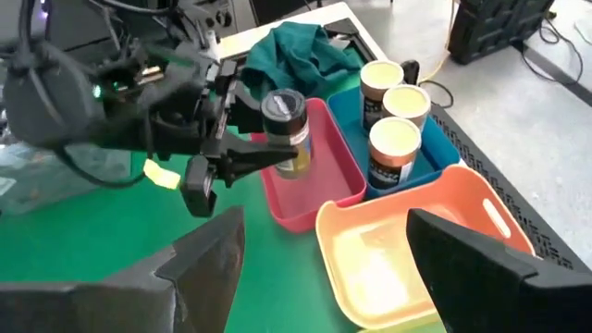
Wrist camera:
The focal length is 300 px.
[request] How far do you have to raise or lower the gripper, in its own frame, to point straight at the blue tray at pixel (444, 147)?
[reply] 6.2 cm down
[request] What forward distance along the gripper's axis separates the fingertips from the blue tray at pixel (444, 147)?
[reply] ~29.8 cm
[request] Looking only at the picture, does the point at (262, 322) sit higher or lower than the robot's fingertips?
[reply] lower
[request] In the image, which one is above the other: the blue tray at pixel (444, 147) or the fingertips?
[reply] the blue tray at pixel (444, 147)
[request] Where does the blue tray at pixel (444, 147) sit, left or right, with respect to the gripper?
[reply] right
